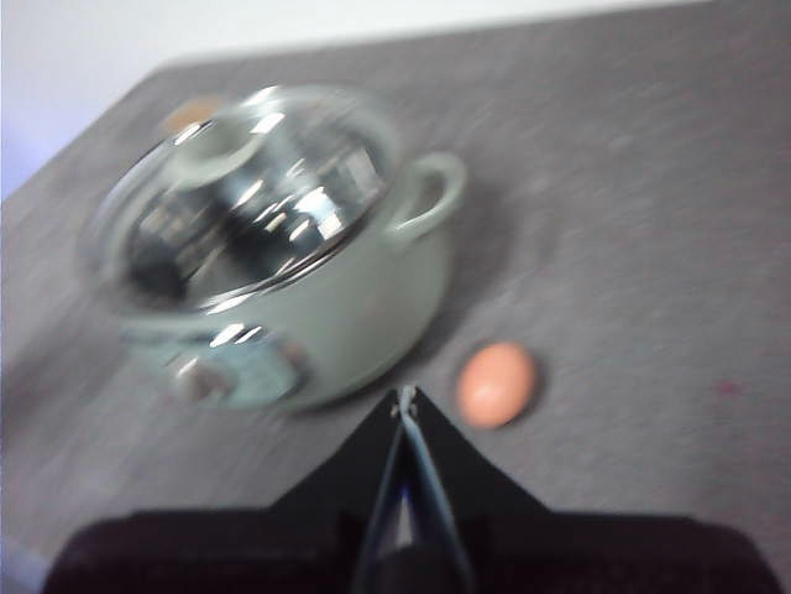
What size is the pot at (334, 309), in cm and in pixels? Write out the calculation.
Physical span ~ 23.5 cm
Opposite edges: (178, 394), (372, 102)
Apparent span = sqrt((372 - 178)**2 + (394 - 102)**2) = 351 px
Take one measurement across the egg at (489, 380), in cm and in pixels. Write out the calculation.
Physical span ~ 4.8 cm
Opposite edges: (465, 363), (526, 408)
Apparent span = sqrt((526 - 465)**2 + (408 - 363)**2) = 76 px
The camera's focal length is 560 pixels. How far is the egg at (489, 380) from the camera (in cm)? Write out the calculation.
Depth = focal length * physical span / apparent span = 560 * 4.8 / 76 = 35.4 cm
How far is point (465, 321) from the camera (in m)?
0.431
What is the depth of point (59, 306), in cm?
59.8
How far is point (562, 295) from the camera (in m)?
0.422
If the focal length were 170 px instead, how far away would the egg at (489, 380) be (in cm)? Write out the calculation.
Depth = focal length * physical span / apparent span = 170 * 4.8 / 76 = 10.7 cm
